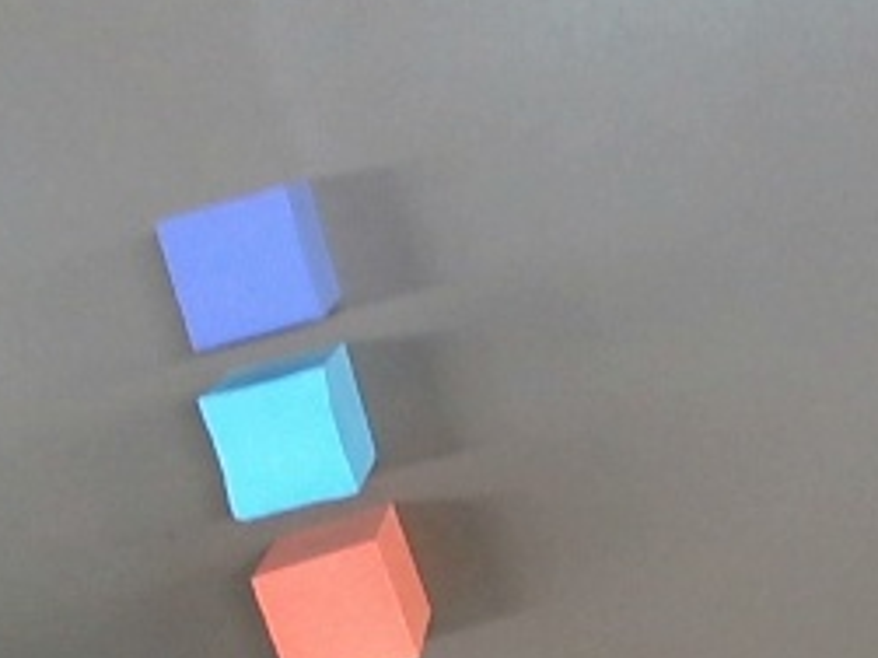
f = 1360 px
**Find the true width of the blue block at column 285, row 425. In millimeters, please. Just the number.**
70

**For this image, determine the depth of the orange block at column 341, row 586. In millimeters, please. Just the number.**
617

